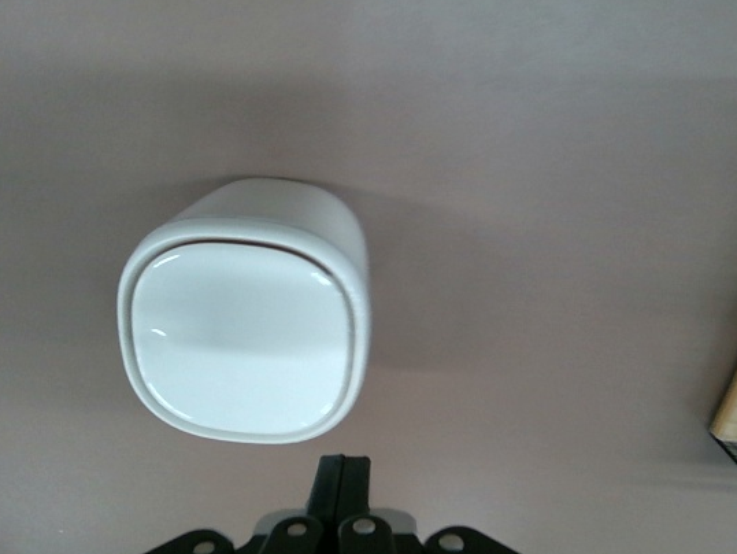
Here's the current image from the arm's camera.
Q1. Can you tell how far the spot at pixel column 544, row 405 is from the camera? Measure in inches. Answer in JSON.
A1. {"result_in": 18.1}

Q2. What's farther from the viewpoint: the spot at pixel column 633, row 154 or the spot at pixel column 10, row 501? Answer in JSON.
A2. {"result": "spot at pixel column 10, row 501"}

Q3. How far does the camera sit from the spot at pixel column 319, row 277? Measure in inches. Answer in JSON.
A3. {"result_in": 10.0}

